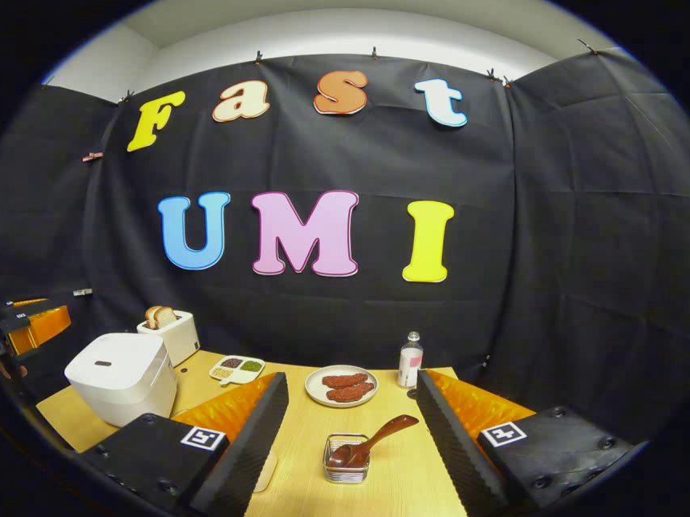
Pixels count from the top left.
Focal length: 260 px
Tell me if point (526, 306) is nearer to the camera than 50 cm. no
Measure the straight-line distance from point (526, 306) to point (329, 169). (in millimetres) about 863 mm
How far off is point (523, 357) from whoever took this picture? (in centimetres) about 67.5 cm
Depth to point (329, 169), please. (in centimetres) about 82.0 cm
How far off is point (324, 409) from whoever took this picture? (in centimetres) about 53.9 cm
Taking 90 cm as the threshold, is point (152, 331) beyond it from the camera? no
